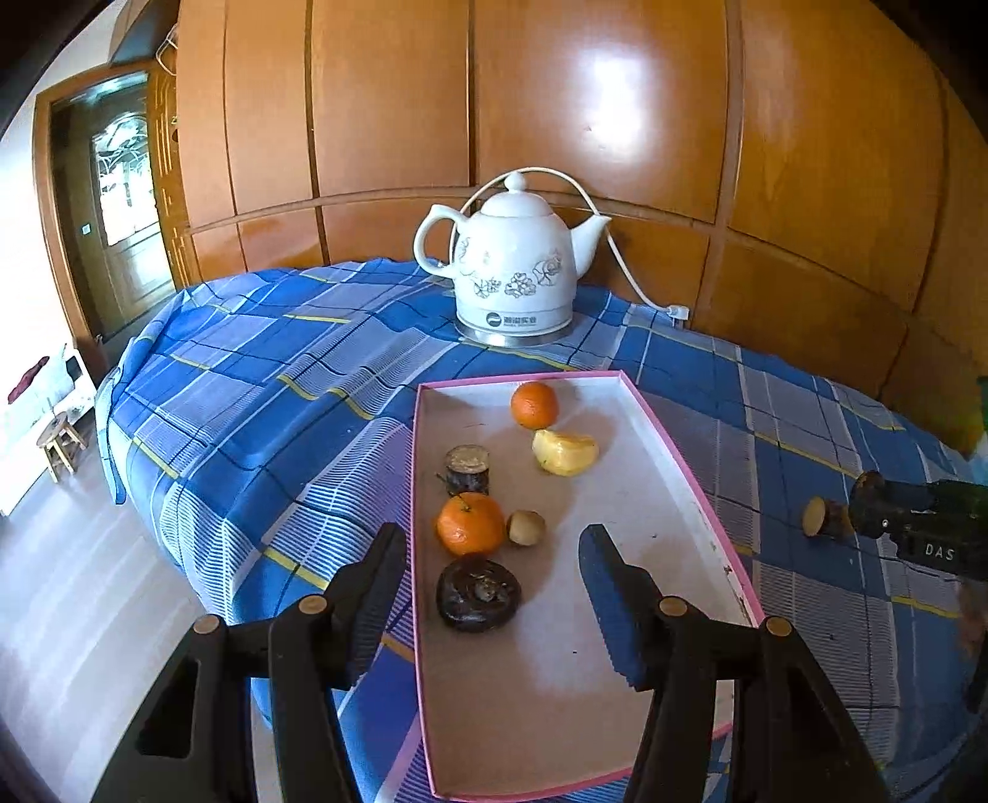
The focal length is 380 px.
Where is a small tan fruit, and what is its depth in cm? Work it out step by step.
Position in the image: (526, 528)
Edge pixels: (507, 528), (546, 528)
Span in the image = 546 - 507 = 39 px
Actual span ~ 2.4 cm
Distance from the camera = focal length * actual span / span in the image = 380 * 2.4 / 39 = 23.4 cm
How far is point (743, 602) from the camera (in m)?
0.170
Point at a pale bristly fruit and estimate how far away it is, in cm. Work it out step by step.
Position in the image: (560, 453)
Edge pixels: (532, 449), (596, 459)
Span in the image = sqrt((596 - 532)**2 + (459 - 449)**2) = 65 px
Actual span ~ 4.7 cm
Distance from the camera = focal length * actual span / span in the image = 380 * 4.7 / 65 = 27.5 cm
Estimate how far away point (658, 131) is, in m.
0.355
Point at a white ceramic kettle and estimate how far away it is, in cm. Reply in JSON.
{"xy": [516, 269], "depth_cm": 37.5}
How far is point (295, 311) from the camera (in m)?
0.541
